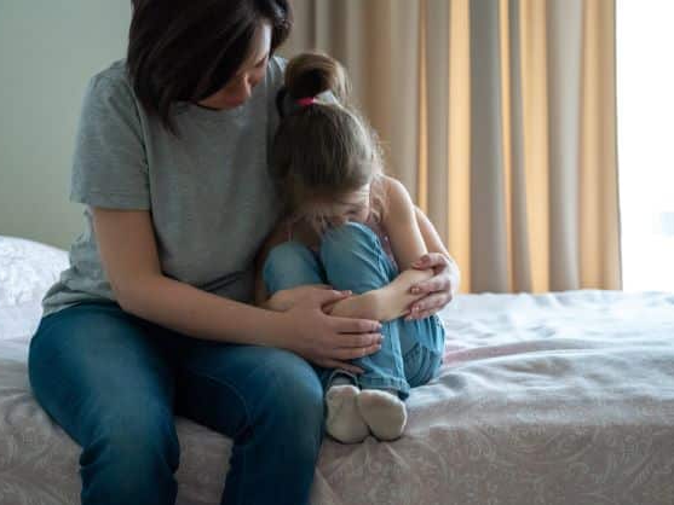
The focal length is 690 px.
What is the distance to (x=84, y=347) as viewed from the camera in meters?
0.93

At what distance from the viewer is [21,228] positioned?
2.48 meters

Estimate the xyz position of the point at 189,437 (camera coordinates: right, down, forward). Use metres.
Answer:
(-0.19, 0.24, 0.88)

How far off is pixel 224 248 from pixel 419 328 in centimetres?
33

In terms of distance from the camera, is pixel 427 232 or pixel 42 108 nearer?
pixel 427 232

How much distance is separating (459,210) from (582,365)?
172cm

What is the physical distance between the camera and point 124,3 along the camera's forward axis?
97.3 inches

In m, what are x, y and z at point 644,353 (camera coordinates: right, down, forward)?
(0.46, 0.15, 1.02)

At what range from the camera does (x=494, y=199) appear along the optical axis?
101 inches

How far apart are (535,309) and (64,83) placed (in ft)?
5.86

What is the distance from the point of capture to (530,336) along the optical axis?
4.75ft

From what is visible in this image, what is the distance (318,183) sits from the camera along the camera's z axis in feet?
3.59

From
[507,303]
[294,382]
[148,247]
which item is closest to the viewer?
[294,382]

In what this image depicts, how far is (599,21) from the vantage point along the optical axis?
99.1 inches

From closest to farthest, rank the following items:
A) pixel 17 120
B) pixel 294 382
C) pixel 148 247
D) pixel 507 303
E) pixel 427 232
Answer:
pixel 294 382, pixel 148 247, pixel 427 232, pixel 507 303, pixel 17 120

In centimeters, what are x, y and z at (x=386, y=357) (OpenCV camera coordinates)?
(7, 15, 96)

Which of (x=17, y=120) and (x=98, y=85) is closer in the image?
(x=98, y=85)

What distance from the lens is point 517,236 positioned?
2.58m

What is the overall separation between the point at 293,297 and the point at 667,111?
2.01m

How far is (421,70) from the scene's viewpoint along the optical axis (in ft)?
8.86

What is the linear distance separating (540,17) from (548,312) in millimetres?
1334

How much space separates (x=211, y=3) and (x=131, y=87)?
8.1 inches

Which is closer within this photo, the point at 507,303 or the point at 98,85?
the point at 98,85
